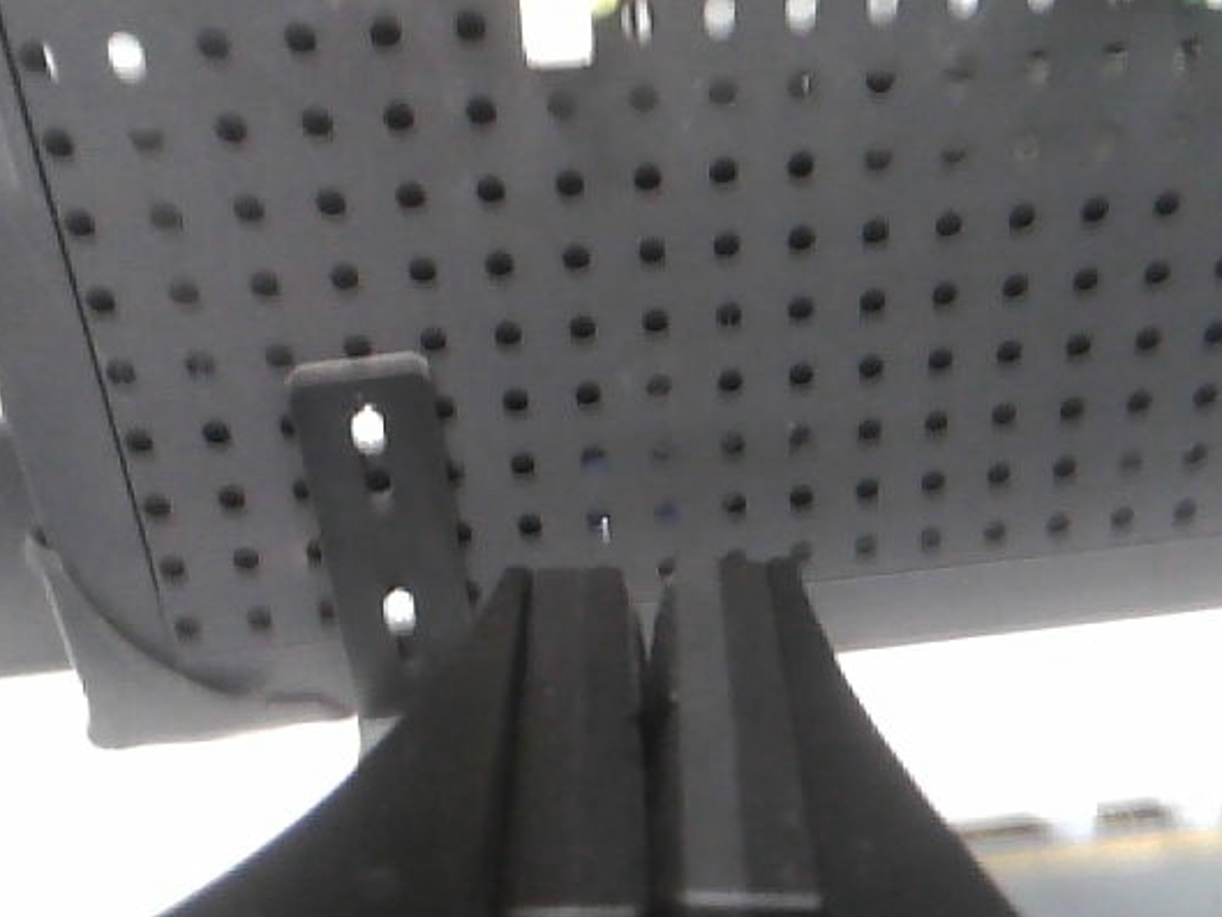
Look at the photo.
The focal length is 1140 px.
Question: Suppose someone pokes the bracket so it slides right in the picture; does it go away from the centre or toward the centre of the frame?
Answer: toward the centre

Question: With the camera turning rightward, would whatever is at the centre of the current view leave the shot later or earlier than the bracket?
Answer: later

